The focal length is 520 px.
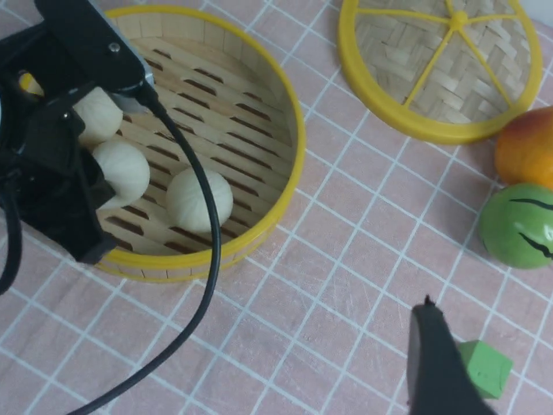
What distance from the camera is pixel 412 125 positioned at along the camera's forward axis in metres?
0.51

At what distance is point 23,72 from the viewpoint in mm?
288

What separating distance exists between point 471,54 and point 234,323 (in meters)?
0.35

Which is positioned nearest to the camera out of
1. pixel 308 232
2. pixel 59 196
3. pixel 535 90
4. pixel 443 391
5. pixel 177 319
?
pixel 443 391

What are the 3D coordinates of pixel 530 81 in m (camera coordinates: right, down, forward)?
(0.264, -0.131, 0.538)

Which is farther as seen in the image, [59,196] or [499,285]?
[499,285]

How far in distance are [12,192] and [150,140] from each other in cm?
18.5

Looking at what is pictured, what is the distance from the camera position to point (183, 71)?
473 millimetres

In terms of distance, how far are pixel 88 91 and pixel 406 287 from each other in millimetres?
312

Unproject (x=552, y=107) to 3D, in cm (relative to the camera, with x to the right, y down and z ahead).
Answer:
(24.5, -8.9, 45.8)

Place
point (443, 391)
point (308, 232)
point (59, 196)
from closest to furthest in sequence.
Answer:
point (443, 391) < point (59, 196) < point (308, 232)

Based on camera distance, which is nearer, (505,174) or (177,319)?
(177,319)

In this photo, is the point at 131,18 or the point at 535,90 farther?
the point at 535,90

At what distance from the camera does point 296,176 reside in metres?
0.42

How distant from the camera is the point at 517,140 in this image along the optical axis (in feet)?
1.55

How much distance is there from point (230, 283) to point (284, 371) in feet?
0.28

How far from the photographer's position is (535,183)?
470mm

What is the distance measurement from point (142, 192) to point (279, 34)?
231 millimetres

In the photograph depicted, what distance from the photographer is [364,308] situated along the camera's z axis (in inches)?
17.95

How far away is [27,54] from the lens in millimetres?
281

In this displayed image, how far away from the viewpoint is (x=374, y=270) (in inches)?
18.44

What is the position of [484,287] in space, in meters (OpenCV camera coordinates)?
(0.193, 0.075, 0.478)

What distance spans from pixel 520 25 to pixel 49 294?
53.2 centimetres
